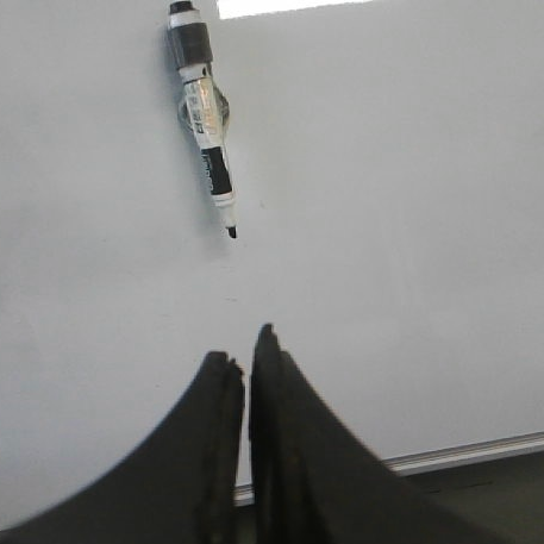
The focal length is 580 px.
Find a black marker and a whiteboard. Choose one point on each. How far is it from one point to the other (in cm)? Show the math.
Black marker: at (205, 106), depth ~ 33.6 cm
Whiteboard: at (430, 151), depth ~ 38.4 cm
Gap across the image ~ 14.5 cm
Depth gap = 38.4 - 33.6 = 4.8 cm
Distance = sqrt(gap across the image**2 + depth gap**2) = sqrt(14.5**2 + 4.8**2) = 15.3 cm
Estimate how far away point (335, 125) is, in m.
0.372
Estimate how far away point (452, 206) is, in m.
0.398
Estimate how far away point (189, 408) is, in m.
0.096
